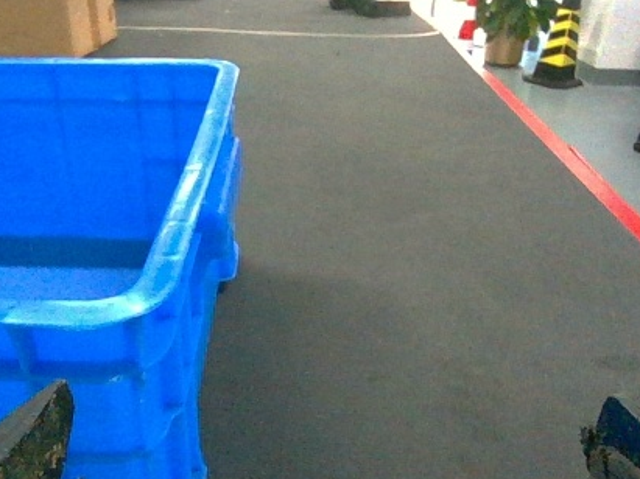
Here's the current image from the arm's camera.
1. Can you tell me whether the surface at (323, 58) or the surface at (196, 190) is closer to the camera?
the surface at (196, 190)
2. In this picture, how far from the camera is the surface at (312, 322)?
approximately 489 millimetres
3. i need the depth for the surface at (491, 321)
approximately 510 millimetres
